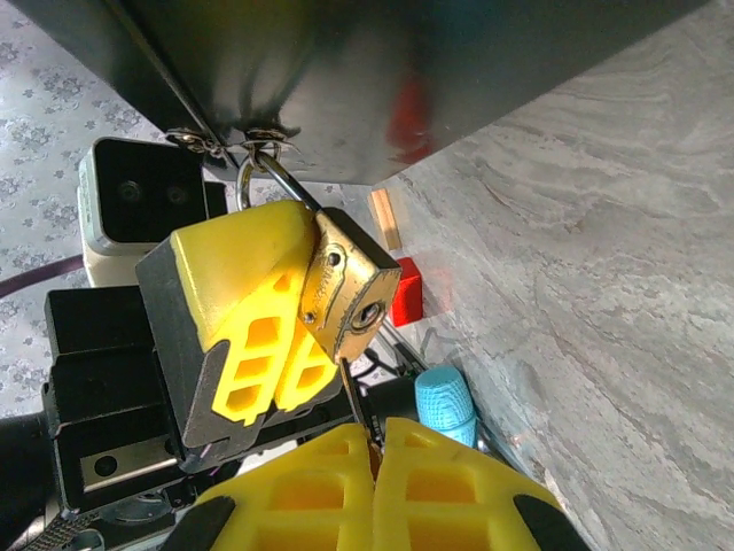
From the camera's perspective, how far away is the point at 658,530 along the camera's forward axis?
0.176 metres

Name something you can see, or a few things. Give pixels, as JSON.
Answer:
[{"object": "thin key", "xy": [353, 404]}]

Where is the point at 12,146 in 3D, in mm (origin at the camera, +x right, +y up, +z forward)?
(-518, 188, 644)

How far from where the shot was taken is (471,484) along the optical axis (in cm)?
6.9

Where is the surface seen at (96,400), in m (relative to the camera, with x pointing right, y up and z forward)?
(-0.082, -0.038, 0.135)

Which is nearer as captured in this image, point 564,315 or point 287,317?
point 287,317

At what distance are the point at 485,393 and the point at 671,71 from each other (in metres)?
0.250

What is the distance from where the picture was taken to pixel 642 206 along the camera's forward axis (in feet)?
0.457

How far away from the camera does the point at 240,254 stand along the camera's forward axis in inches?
4.27

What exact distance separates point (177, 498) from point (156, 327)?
0.095m

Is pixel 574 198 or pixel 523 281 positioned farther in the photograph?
pixel 523 281

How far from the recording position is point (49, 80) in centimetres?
63.9

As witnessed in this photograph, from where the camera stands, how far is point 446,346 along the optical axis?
0.388m

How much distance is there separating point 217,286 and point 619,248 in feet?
0.436

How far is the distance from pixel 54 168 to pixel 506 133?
70.6cm

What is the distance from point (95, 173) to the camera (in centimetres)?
16.4

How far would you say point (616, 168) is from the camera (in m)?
0.146

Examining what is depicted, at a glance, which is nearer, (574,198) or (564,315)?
(574,198)
